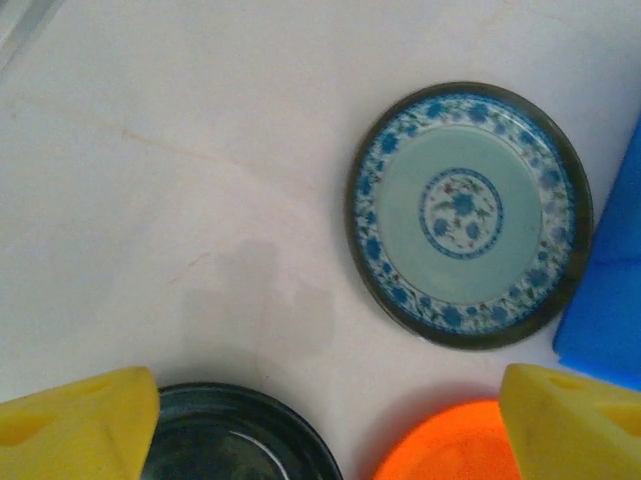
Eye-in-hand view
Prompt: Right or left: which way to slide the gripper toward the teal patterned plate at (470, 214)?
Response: right

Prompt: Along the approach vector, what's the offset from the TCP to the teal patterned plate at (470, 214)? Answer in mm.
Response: 145 mm

